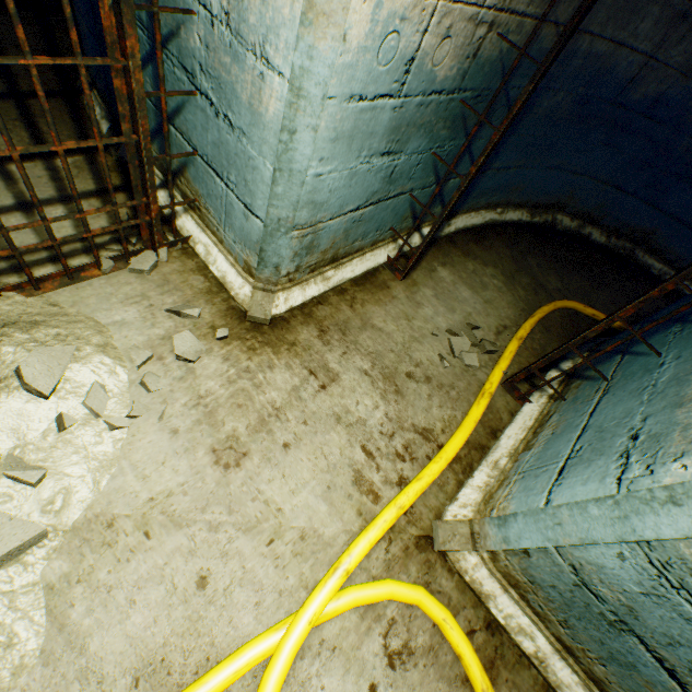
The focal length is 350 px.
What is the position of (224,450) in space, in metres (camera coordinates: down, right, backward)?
(0.52, -0.61, -1.75)

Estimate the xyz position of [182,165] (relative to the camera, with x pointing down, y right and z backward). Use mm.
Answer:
(-1077, -978, -2085)

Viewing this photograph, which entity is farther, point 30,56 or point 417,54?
point 417,54

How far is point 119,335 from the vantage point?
188 cm

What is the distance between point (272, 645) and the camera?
1.39 metres

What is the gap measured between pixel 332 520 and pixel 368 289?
1.62 m

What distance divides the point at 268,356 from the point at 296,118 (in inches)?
48.7

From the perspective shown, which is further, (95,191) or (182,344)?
(95,191)

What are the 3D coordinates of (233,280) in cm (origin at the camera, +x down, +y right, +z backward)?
(-41, -70, -219)

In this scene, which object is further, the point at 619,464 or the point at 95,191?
the point at 95,191

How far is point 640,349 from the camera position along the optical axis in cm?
208

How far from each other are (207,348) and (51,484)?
890 mm

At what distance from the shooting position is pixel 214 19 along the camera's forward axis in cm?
136

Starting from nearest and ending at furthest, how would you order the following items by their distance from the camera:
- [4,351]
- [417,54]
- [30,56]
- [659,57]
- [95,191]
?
1. [30,56]
2. [417,54]
3. [4,351]
4. [95,191]
5. [659,57]

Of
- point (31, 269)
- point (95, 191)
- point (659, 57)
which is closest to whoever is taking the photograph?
point (31, 269)

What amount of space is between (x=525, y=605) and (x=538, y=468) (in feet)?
2.09

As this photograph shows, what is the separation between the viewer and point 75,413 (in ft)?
5.13

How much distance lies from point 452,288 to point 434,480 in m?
1.66

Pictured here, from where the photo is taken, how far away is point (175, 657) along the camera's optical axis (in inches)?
52.2

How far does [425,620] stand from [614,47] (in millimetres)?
3924

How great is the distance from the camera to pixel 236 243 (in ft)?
6.72

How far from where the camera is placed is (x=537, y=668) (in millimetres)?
1688

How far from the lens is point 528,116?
8.79 ft
